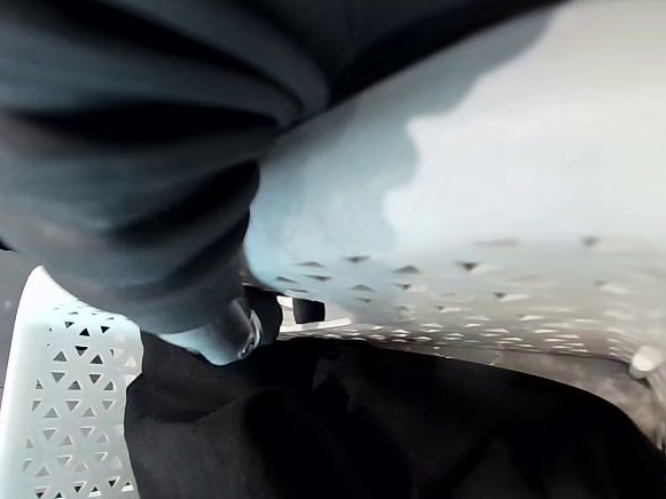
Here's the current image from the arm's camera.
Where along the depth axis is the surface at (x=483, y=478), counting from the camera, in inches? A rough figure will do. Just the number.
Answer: 5
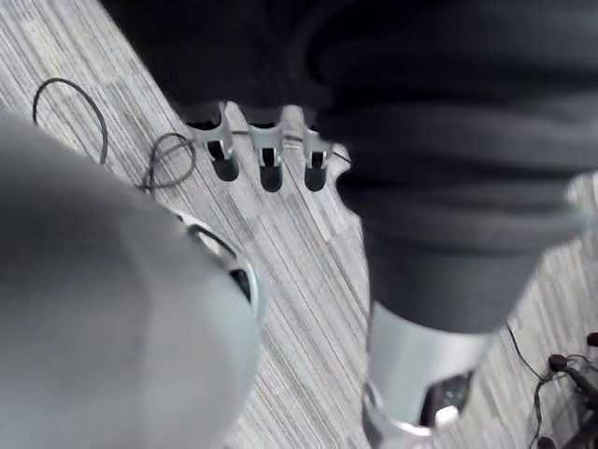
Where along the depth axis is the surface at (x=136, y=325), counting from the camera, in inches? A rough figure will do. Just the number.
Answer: 4
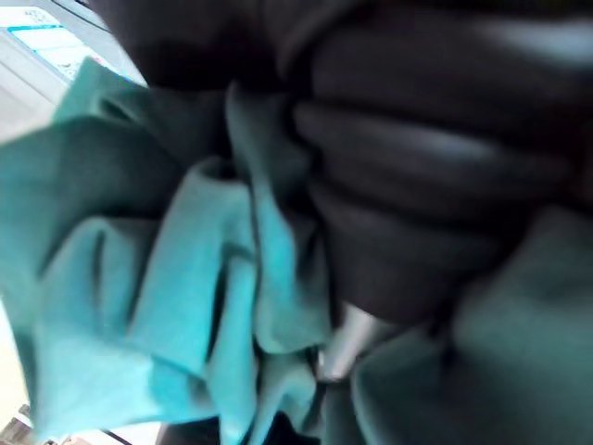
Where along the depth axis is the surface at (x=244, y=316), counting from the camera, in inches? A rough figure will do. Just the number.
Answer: 3
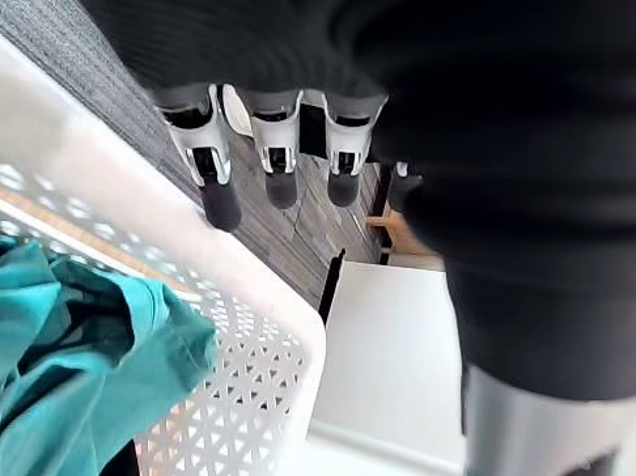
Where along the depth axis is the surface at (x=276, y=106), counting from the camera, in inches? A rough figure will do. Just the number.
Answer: 5
